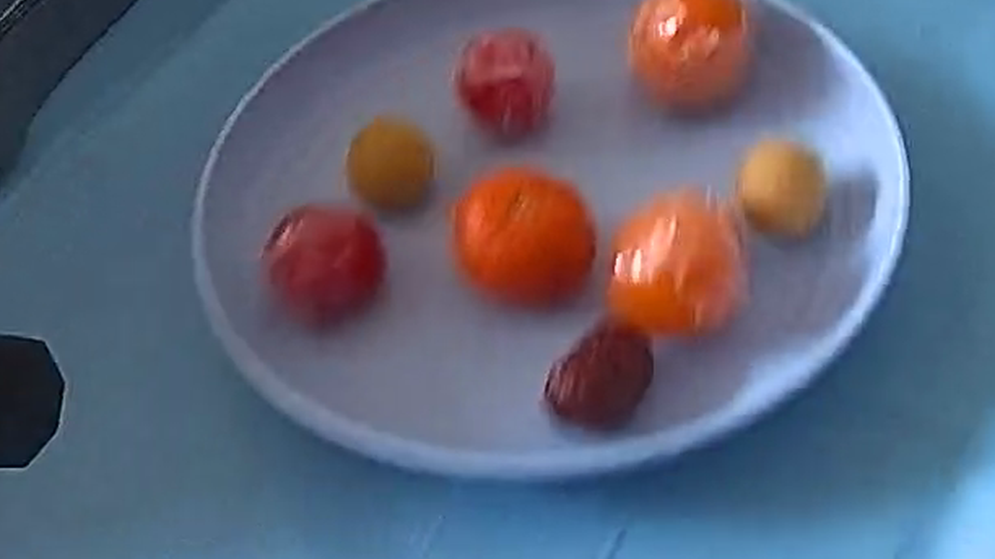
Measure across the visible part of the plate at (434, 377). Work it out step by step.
True size ≈ 19.7 cm
Edges: (196, 274), (905, 156)
Size in the image = sqrt((905 - 196)^2 + (274 - 156)^2) = 719 px
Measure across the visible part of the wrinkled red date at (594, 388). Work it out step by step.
True size ≈ 2.7 cm
Edges: (575, 424), (627, 330)
Size in the image = sqrt((627 - 575)^2 + (424 - 330)^2) = 107 px
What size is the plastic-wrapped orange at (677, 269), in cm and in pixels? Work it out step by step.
True size ≈ 3.9 cm
Edges: (677, 190), (677, 337)
Size in the image = 337 - 190 = 147 px
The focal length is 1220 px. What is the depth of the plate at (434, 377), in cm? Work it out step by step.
Distance = focal length * true size / size in the image = 1220 * 19.7 / 719 = 33.4 cm
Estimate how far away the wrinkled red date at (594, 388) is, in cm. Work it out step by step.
Distance = focal length * true size / size in the image = 1220 * 2.7 / 107 = 30.8 cm
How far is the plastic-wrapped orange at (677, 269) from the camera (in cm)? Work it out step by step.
Distance = focal length * true size / size in the image = 1220 * 3.9 / 147 = 32.4 cm
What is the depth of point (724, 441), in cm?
30.5
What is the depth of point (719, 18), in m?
0.353
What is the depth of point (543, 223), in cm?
31.8
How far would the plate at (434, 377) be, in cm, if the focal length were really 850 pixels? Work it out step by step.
Distance = focal length * true size / size in the image = 850 * 19.7 / 719 = 23.3 cm
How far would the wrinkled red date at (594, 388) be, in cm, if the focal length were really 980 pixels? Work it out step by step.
Distance = focal length * true size / size in the image = 980 * 2.7 / 107 = 24.7 cm
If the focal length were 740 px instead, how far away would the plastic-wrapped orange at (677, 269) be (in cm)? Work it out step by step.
Distance = focal length * true size / size in the image = 740 * 3.9 / 147 = 19.6 cm
